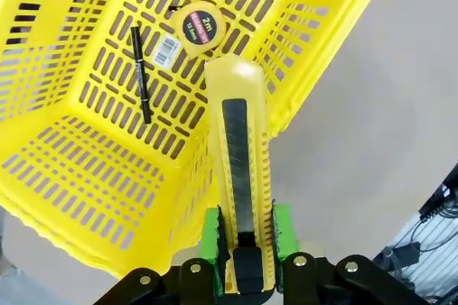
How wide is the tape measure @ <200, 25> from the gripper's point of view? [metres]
0.057

